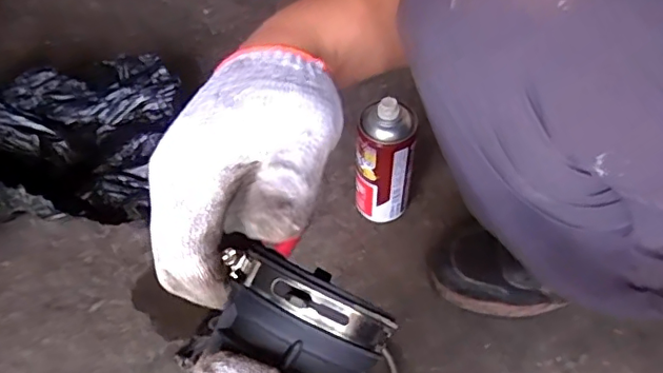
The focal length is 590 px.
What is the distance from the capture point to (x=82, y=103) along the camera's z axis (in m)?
0.781

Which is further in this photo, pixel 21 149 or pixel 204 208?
pixel 21 149

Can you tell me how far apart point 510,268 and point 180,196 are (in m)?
0.445

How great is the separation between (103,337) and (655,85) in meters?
0.592

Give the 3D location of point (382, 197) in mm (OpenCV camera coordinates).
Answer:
(59, 13, 676)

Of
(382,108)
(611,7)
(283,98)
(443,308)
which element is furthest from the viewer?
(443,308)

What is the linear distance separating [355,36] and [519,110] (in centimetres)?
11.2

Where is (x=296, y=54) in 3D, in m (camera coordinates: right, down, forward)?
(-0.019, -0.071, 0.316)

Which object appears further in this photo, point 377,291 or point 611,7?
point 377,291

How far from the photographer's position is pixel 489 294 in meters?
0.622

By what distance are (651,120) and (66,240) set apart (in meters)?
0.655

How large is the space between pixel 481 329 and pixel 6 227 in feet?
1.885

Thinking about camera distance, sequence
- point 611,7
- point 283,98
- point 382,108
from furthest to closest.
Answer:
point 382,108 > point 283,98 > point 611,7

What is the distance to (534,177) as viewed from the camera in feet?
1.081

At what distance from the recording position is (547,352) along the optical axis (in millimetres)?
634

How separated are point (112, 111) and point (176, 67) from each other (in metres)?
0.140

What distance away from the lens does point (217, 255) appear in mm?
269

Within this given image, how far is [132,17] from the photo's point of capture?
0.969 m

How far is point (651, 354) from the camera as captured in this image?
63.2cm

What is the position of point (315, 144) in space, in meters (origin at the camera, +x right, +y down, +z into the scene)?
(-0.008, -0.019, 0.275)

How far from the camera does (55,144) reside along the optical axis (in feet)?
2.541

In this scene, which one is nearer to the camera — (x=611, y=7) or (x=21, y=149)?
(x=611, y=7)

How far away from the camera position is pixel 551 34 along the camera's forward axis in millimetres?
259
